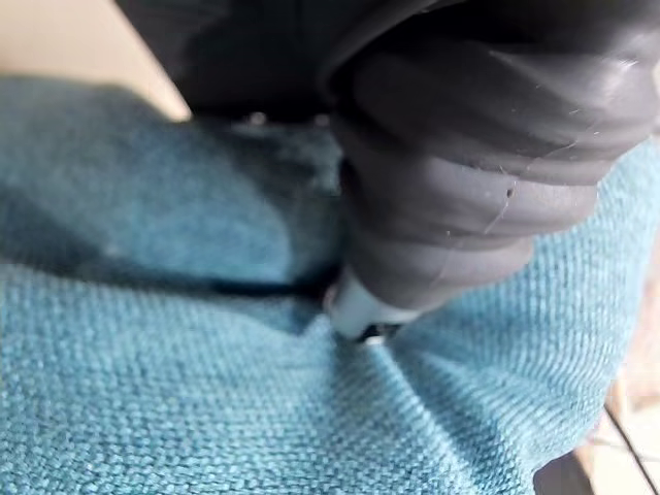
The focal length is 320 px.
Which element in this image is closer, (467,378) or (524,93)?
(524,93)

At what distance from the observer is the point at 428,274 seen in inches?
2.56

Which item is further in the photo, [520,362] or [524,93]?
[520,362]

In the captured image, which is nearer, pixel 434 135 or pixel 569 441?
pixel 434 135

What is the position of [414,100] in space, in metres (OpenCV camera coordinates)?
(0.014, -0.031, 0.061)

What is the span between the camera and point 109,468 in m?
0.062

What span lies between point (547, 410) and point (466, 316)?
0.028m

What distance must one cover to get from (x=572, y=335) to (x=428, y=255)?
0.151 feet

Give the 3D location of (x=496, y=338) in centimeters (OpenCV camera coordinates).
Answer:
(4.1, 1.9, 8.3)

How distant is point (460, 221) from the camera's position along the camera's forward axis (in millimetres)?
61

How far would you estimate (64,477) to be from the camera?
6.0 cm

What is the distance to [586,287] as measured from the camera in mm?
80

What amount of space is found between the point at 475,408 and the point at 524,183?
0.051m

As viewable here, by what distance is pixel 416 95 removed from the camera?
2.37 inches

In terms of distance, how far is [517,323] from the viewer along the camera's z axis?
0.266 feet

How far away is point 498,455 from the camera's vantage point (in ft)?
0.231

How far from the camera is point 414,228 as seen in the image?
6.3 cm

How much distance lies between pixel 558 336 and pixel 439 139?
2.23 inches

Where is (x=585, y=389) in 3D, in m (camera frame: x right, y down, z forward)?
(0.062, 0.031, 0.081)

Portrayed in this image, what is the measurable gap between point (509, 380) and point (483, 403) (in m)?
0.011

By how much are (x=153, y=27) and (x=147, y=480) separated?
0.132 meters
